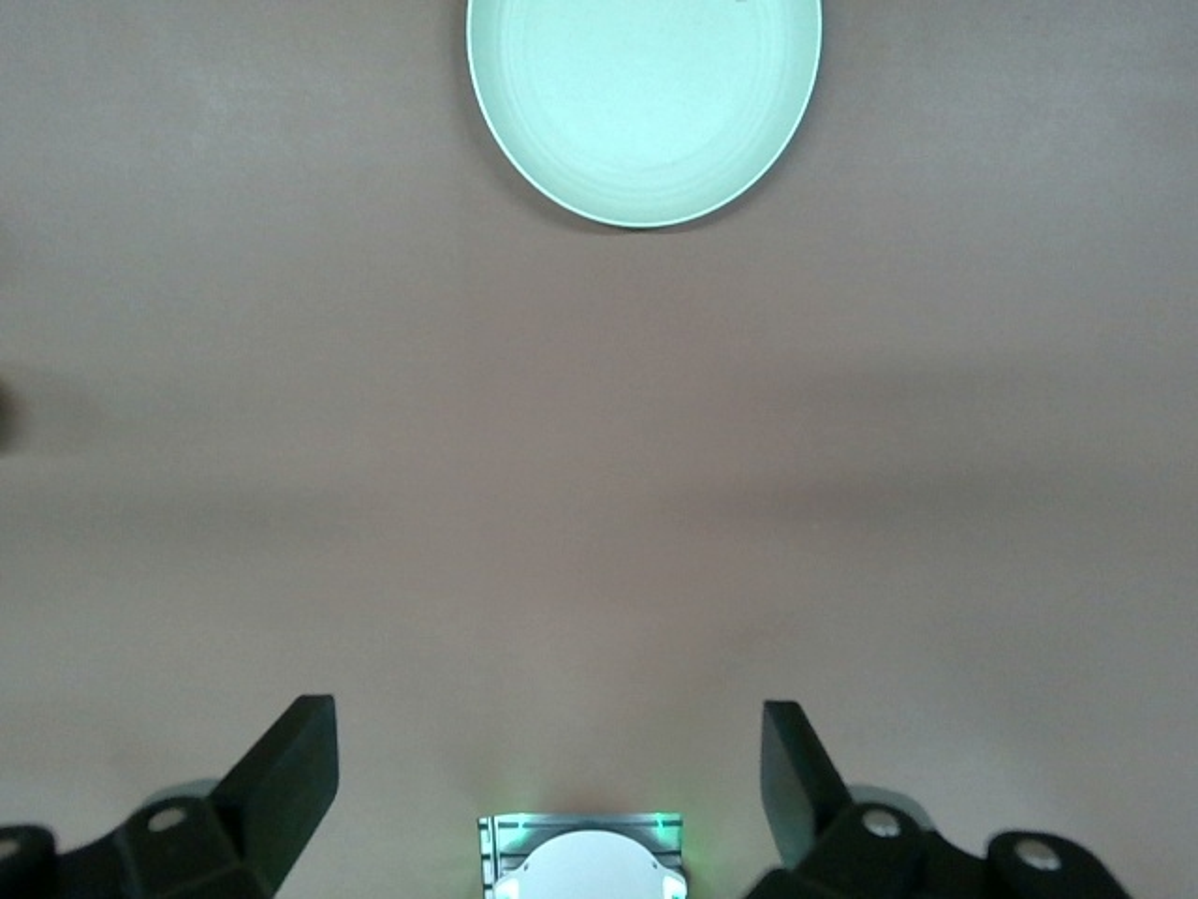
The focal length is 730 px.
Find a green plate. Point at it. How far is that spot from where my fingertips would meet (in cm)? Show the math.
Where the fingertips would meet: at (556, 716), depth ≈ 16.4 cm
Green plate: at (641, 103), depth ≈ 48.3 cm
Ahead = object depth − fingertip depth = 48.3 − 16.4 = 31.9 cm
Right of the fingertips ≈ 3.6 cm
Down from the fingertips ≈ -29.3 cm
Total distance = √(ahead² + right² + down²) = √(31.9² + 3.6² + (-29.3)²) = 43.5 cm
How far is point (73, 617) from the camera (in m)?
0.610
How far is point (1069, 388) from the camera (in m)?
0.554
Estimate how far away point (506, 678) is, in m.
0.635
